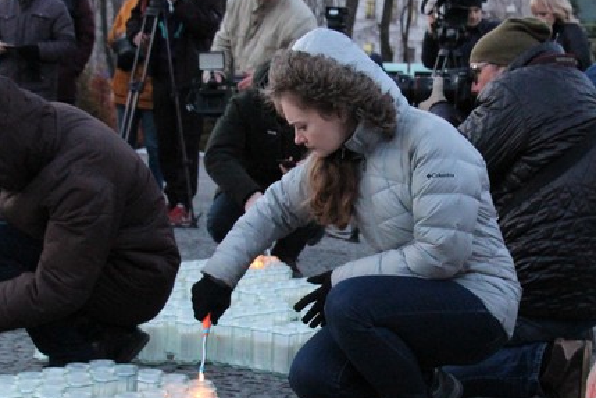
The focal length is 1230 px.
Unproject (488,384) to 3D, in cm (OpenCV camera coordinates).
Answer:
(81, 79, 516)

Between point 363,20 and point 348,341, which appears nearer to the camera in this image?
point 348,341

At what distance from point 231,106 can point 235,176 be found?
1.49 feet

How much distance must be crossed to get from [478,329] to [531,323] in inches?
37.0

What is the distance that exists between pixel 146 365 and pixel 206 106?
12.2ft

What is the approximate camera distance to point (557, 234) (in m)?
4.98

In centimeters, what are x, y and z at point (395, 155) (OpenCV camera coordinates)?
(34, -15, 424)

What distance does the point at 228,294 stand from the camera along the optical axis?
4493 millimetres

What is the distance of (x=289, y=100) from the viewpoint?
4121 mm

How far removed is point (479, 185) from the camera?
427 centimetres

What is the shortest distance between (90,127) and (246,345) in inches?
53.5

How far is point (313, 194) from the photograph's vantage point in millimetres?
4320

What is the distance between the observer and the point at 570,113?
198 inches

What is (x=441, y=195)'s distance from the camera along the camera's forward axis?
415 cm

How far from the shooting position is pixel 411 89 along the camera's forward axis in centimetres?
734

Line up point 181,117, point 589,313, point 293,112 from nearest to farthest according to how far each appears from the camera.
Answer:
point 293,112
point 589,313
point 181,117

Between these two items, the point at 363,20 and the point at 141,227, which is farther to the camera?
the point at 363,20

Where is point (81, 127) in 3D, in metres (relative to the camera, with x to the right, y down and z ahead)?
(-0.86, -0.28, 4.99)

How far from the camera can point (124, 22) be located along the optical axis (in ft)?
37.4

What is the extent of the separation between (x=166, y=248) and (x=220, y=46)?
4522 millimetres

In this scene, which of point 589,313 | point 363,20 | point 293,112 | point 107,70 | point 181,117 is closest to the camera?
point 293,112

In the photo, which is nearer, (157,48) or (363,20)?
(157,48)

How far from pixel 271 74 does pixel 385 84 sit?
0.39m
